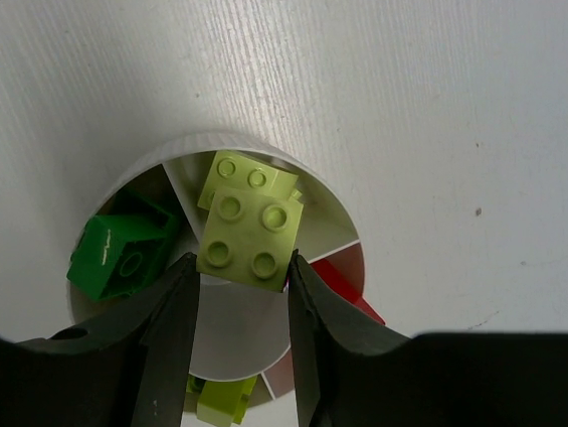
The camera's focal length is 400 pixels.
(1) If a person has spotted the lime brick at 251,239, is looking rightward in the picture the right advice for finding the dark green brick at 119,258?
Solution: No
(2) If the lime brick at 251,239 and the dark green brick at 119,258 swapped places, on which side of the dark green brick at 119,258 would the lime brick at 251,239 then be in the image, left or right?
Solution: Left
